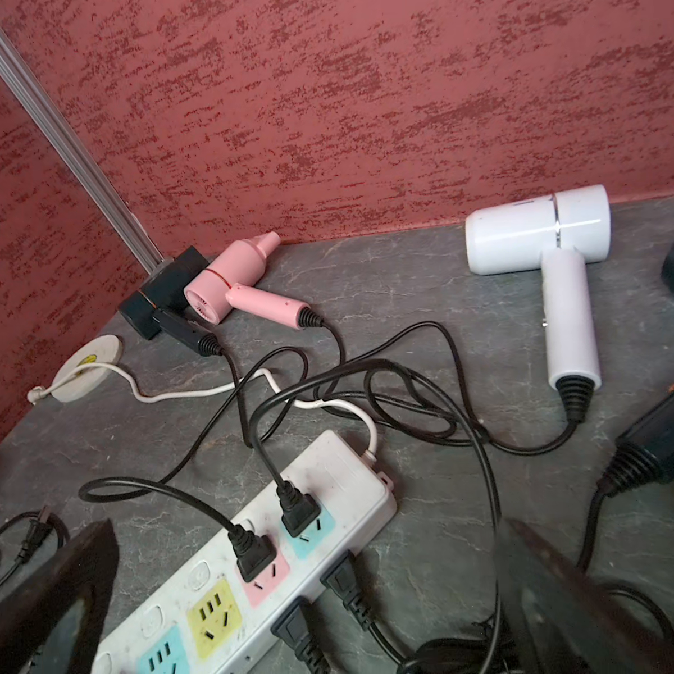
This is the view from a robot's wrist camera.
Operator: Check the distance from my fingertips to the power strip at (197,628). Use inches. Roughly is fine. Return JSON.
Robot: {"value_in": 9}
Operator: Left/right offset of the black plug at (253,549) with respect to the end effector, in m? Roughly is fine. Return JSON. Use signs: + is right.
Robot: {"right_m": -0.04}
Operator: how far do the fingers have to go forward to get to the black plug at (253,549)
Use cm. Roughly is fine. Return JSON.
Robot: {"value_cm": 11}
